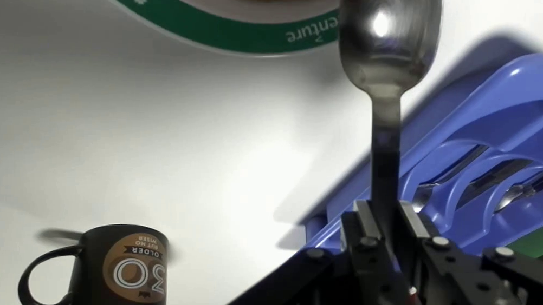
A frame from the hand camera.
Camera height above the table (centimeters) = 19.8
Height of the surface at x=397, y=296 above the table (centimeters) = 17.5
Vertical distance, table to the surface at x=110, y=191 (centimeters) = 0.0
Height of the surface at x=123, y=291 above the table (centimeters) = 6.9
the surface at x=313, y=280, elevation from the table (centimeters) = 16.3
